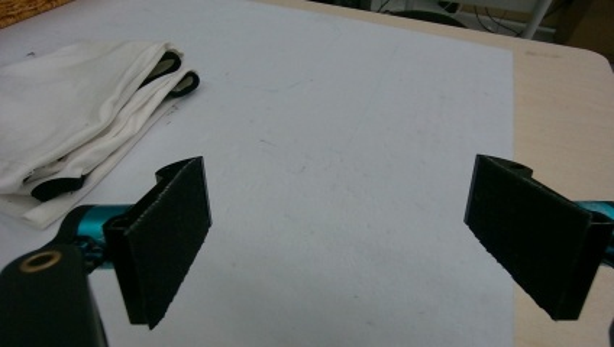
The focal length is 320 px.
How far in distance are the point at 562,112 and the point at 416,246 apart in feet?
0.784

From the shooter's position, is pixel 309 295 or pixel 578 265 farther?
pixel 309 295

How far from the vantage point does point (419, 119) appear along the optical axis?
0.900 feet

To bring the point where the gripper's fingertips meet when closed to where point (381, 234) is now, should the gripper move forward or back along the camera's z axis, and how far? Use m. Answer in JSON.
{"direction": "forward", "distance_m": 0.083}

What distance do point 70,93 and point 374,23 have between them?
35.2 cm

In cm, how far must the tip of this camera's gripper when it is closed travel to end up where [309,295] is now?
8.3

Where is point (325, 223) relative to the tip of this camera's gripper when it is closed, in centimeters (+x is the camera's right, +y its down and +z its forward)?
(0.3, 2.6, 8.9)

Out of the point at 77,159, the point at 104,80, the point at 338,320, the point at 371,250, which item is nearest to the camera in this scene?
the point at 338,320

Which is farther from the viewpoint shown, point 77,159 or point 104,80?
point 104,80

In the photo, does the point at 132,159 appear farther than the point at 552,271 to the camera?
Yes

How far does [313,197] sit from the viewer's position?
215 mm

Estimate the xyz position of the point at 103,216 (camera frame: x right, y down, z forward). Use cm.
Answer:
(-4.8, 1.0, 7.4)

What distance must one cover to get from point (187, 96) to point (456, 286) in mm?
267

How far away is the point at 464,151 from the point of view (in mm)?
248

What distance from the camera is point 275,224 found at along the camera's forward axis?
7.85 inches

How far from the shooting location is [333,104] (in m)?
0.287

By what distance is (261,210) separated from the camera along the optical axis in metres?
0.207

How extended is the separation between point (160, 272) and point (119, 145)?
8.33 inches

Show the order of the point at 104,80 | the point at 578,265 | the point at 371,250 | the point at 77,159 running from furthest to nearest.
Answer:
the point at 104,80 > the point at 77,159 > the point at 371,250 > the point at 578,265

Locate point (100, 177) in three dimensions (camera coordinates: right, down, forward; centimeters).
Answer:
(-14.8, 0.3, 22.4)

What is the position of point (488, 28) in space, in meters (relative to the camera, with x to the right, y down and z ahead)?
(1.145, -0.912, 1.964)

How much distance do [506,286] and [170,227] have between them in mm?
181

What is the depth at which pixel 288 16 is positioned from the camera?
16.71 inches

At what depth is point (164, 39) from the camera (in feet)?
1.228

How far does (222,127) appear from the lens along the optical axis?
0.263 m

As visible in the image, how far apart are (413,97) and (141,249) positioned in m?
0.282

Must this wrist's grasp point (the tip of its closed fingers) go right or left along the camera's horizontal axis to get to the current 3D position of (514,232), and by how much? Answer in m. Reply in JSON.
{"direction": "right", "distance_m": 0.046}
